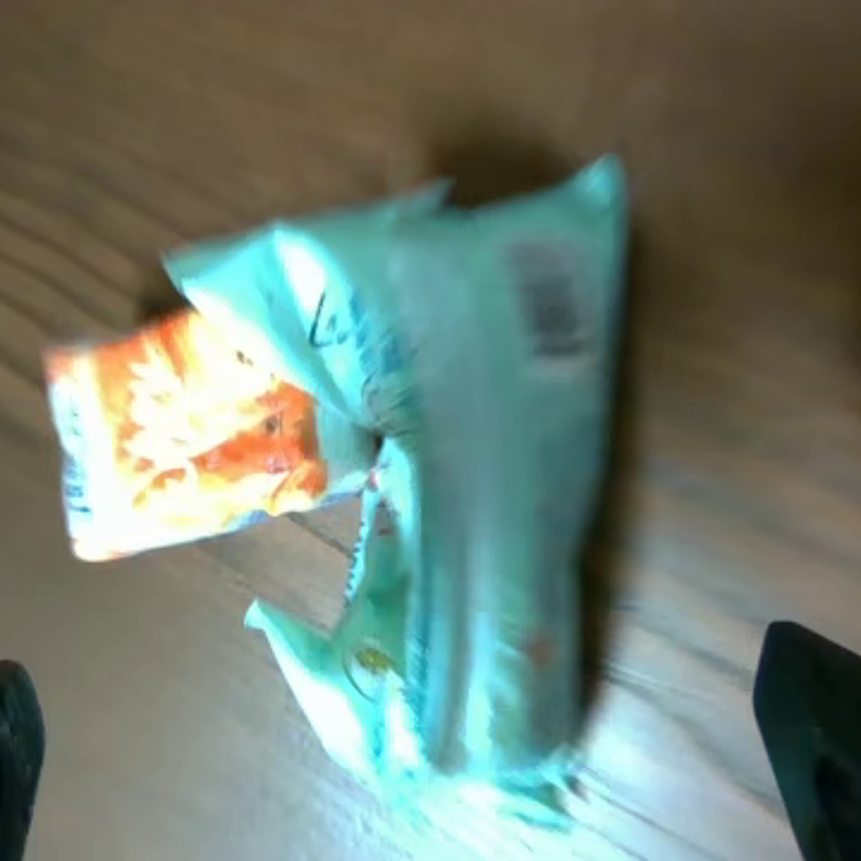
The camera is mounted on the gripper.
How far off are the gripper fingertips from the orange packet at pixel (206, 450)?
7.2 cm

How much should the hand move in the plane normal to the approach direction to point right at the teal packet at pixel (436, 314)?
Right: 1.0 cm / up: 3.6 cm

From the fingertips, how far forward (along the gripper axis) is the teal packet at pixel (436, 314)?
4.8 cm

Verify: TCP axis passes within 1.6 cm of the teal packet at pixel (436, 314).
No

